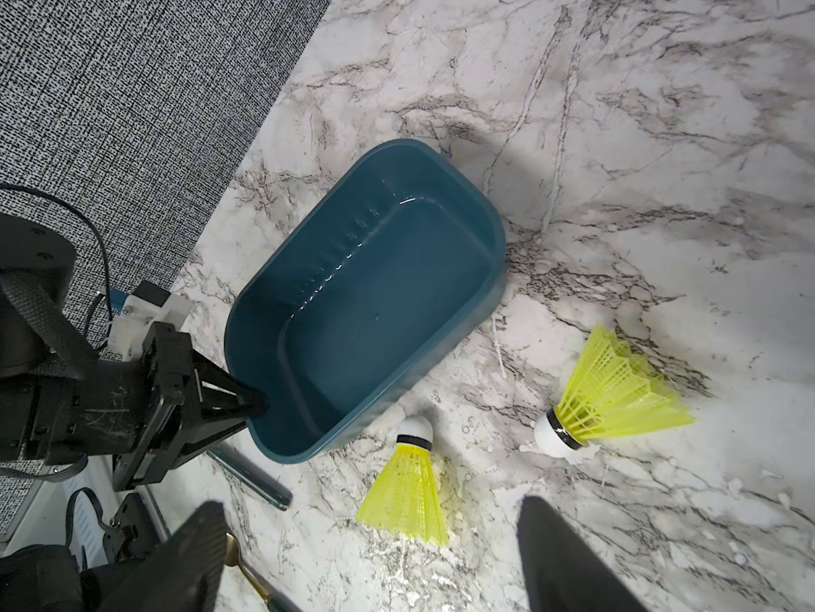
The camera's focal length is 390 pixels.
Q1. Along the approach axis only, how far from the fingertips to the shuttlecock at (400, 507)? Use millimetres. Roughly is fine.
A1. 109 millimetres.

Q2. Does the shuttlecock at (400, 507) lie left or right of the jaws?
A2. Right.

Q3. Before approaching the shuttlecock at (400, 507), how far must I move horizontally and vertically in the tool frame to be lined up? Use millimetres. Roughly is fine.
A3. 19 millimetres right / 135 millimetres down.

